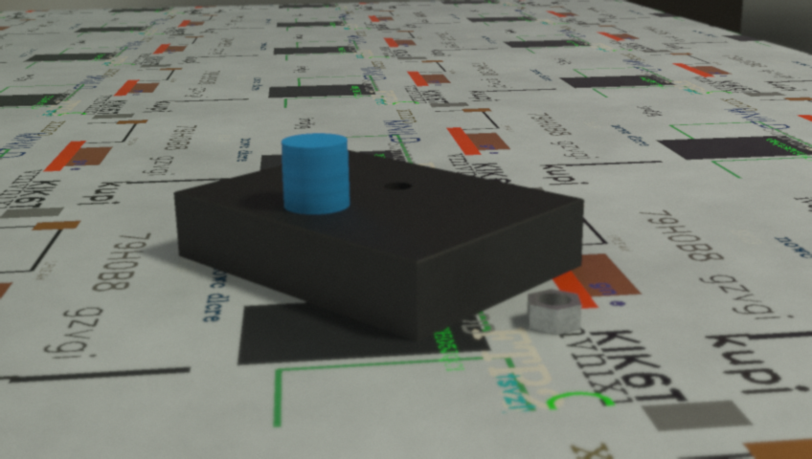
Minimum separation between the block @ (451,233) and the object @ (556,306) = 12 millimetres
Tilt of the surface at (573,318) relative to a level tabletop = 90°
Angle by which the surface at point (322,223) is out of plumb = 90°
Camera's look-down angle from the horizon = 18°
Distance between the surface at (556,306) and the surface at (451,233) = 33 millimetres
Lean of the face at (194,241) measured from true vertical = 0°
